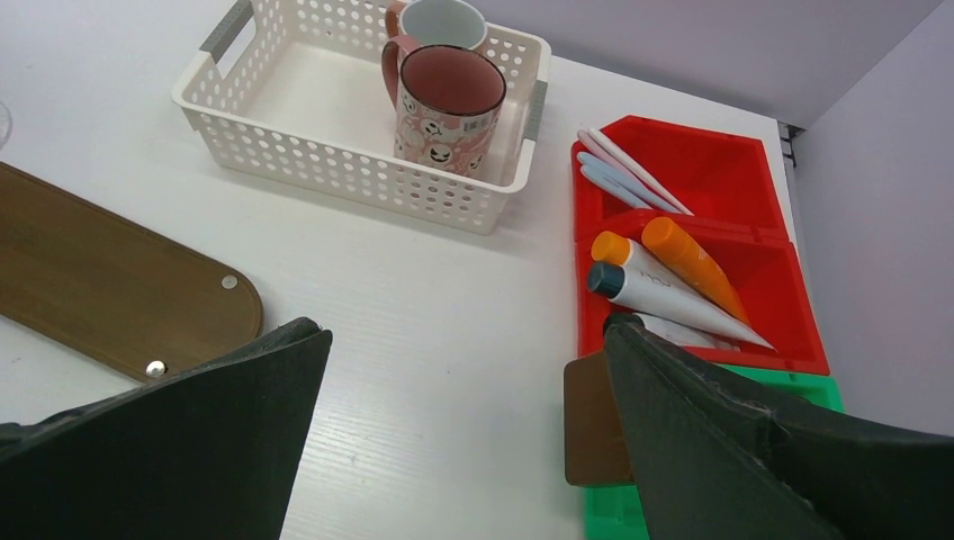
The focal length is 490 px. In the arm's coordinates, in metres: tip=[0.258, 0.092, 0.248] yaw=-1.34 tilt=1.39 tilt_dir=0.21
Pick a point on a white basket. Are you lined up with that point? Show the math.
White basket: at (289, 115)
Where the gripper would land if lowered straight down: (419, 452)
Gap right in the image ≈ -0.152 m
Gap up in the image ≈ 0.319 m
Image right, in the arm's axes = (cos(yaw), sin(yaw)) = (cos(-1.34), sin(-1.34)) = (0.229, -0.973)
Image up, in the arm's axes = (-sin(yaw), cos(yaw)) = (0.973, 0.229)
Move = gap right × image right + gap up × image up = -0.152 × (0.229, -0.973) + 0.319 × (0.973, 0.229) = (0.276, 0.221) m
New position = tip + move = (0.258, 0.092) + (0.276, 0.221) = (0.534, 0.313) m
Length of the move = √(0.276² + 0.221²) = 0.354 m
Lined up (within 0.02 m)? 0.354 ≥ 0.02, so no
